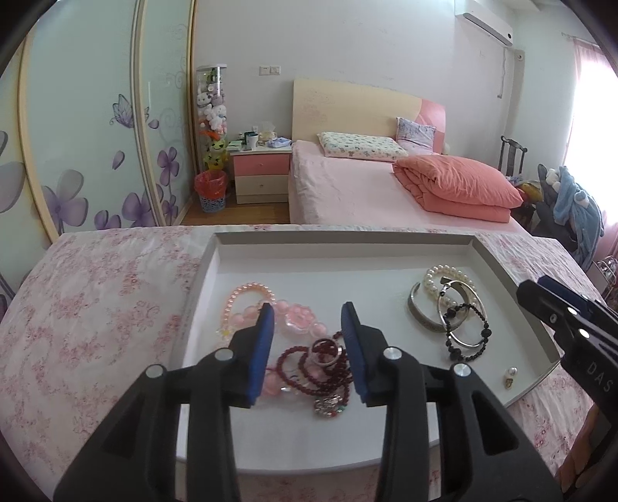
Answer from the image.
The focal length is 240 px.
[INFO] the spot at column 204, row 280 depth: 19.4 centimeters
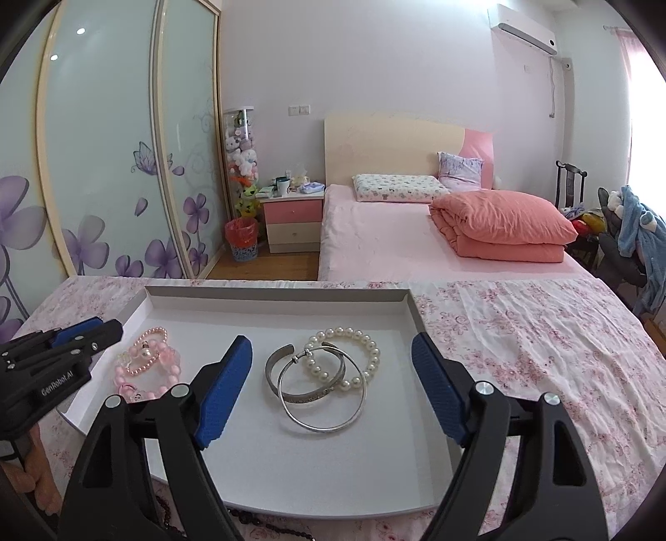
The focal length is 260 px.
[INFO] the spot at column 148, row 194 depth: 108.0 centimeters
